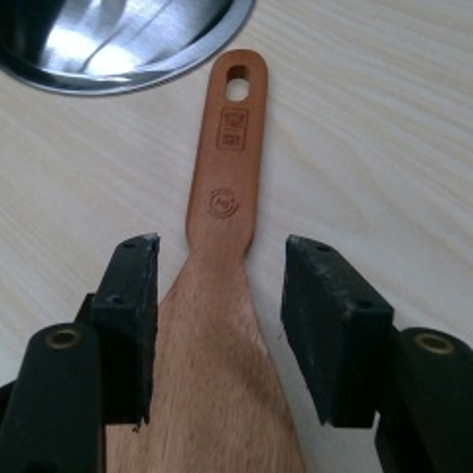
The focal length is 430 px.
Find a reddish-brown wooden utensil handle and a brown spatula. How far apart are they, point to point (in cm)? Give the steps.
Reddish-brown wooden utensil handle: at (227, 170), depth: about 16.5 cm
Brown spatula: at (221, 428), depth: about 12.8 cm
Difference across the image: about 8.3 cm
Depth difference = 16.5 - 12.8 = 3.7 cm
Distance = sqrt(difference across the image^2 + depth difference^2) = sqrt(8.3^2 + 3.7^2) = 9.1 cm
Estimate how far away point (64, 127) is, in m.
0.19
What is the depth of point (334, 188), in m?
0.17
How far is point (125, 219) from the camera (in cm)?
16.9
